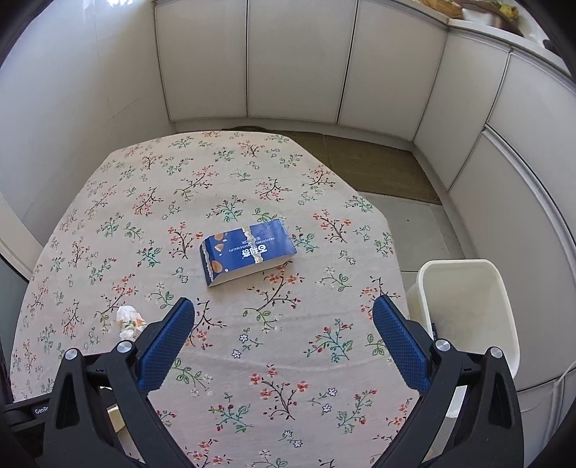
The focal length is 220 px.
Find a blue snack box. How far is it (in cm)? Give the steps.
Pixel: (248, 248)
Edges: (202, 263), (289, 237)
Size in pixels = √((289 − 202)² + (263 − 237)²) = 91 px
True size ≈ 10.6 cm
Distance from the camera = focal length × true size ÷ size in pixels = 220 × 10.6 ÷ 91 = 25.6 cm
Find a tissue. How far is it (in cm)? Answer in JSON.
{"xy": [130, 318], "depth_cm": 17.9}
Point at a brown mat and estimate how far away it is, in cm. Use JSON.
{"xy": [378, 166], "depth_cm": 85.2}
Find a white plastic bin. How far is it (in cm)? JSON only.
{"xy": [456, 261], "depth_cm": 26.4}
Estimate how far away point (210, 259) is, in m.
0.239
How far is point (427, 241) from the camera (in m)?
0.630
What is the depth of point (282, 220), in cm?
29.9
